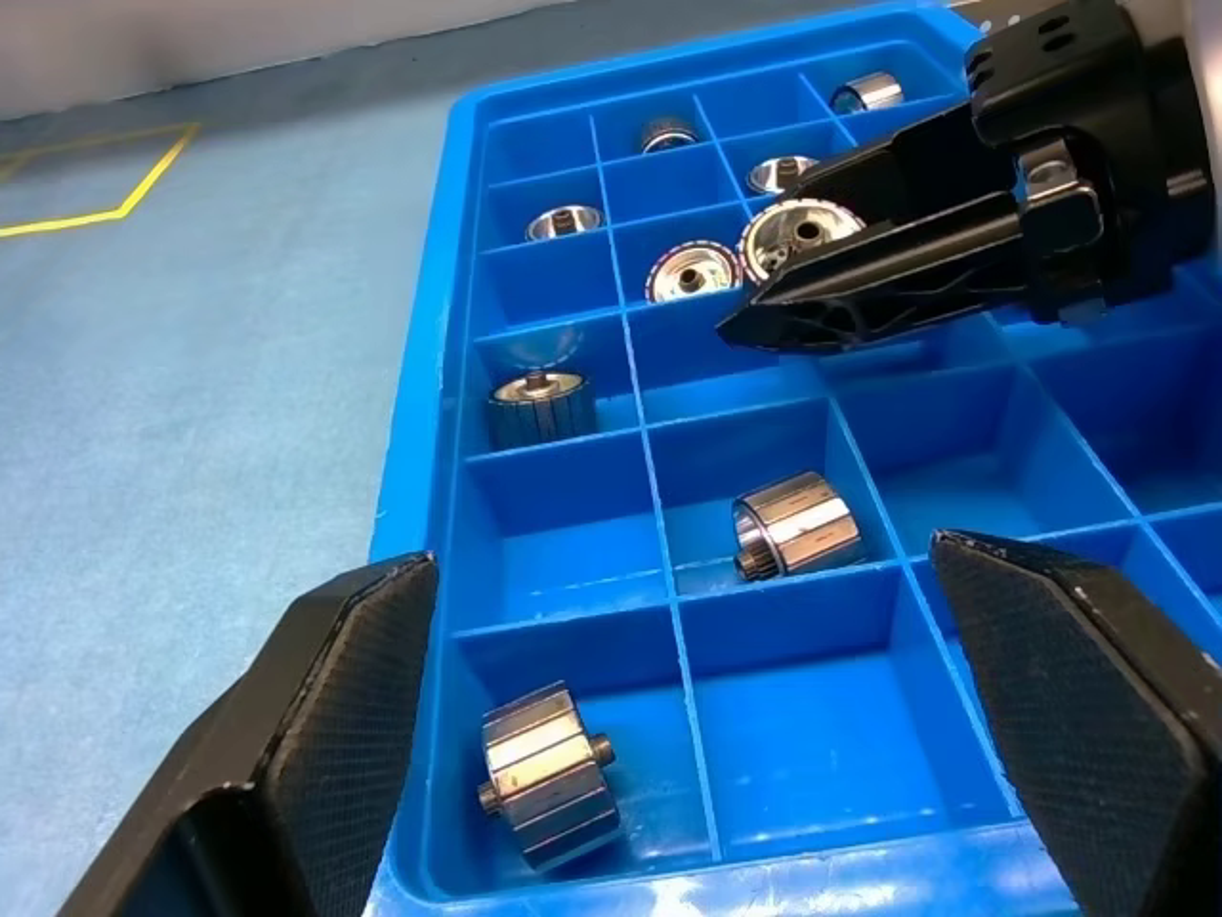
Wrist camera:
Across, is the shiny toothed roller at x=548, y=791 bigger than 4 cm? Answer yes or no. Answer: no
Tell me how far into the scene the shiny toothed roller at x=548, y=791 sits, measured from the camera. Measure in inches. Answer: 5.6 in
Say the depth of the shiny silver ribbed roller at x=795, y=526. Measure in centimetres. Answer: 17.6 cm
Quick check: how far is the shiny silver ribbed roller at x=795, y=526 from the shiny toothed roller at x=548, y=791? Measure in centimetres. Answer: 8.0 cm
